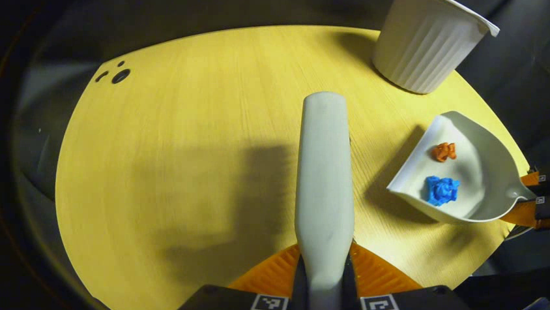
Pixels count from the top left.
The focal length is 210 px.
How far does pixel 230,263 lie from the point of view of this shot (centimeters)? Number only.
19.6
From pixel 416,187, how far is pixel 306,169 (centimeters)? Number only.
21.0
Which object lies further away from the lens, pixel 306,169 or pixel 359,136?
pixel 359,136
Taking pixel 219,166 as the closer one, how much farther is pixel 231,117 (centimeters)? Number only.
4.0
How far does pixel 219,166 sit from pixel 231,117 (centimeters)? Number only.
8.6
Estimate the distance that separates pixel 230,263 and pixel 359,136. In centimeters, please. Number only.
25.5
